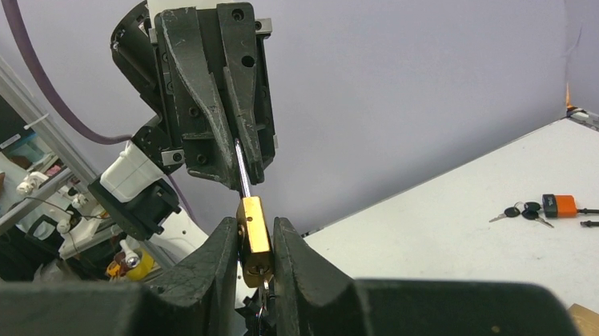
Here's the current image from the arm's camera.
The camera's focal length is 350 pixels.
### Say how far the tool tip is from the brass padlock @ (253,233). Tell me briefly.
Roughly 18 millimeters.

